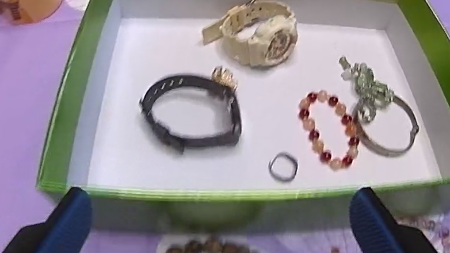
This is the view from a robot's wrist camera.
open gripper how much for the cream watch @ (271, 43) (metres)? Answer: 0.065m
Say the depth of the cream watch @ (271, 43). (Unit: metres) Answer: 0.281m
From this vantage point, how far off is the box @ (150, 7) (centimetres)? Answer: 31.6cm
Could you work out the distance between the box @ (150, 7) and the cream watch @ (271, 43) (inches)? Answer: 4.7in
